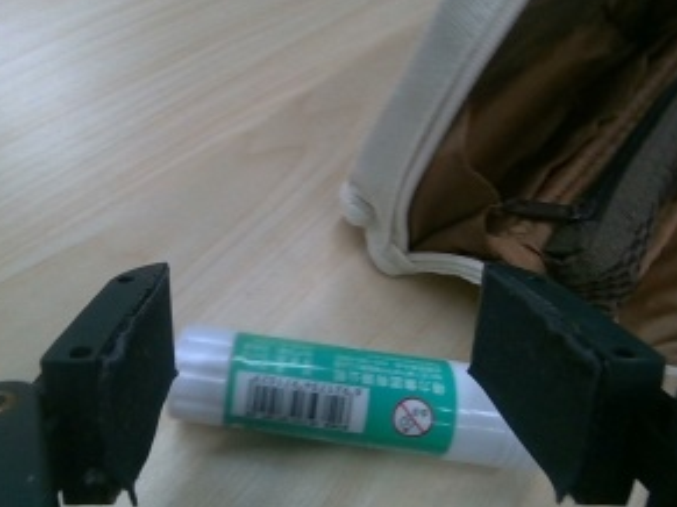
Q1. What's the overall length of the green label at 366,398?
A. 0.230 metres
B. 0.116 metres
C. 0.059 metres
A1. C

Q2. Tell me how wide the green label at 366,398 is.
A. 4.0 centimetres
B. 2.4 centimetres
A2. B

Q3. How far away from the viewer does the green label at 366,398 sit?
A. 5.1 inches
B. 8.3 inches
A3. A

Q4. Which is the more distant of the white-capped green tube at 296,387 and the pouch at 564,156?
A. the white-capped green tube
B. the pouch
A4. B

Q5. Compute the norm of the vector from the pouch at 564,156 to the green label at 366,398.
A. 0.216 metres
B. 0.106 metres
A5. B

